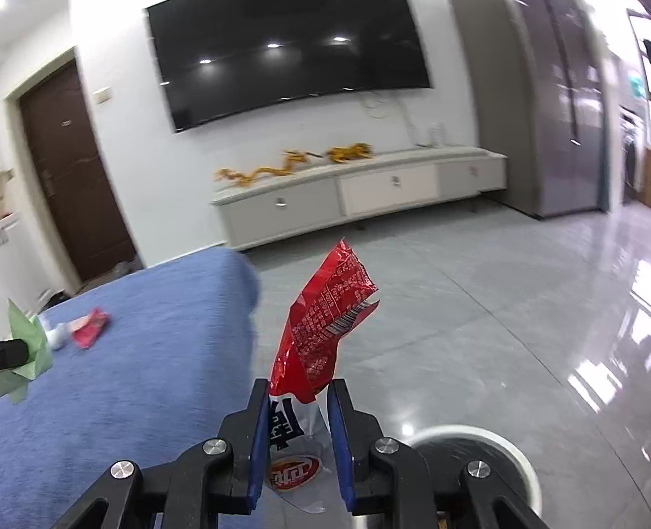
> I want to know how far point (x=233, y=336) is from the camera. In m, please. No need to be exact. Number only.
0.4
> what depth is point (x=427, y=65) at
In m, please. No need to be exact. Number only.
1.6
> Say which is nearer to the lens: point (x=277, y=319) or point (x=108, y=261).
point (x=277, y=319)
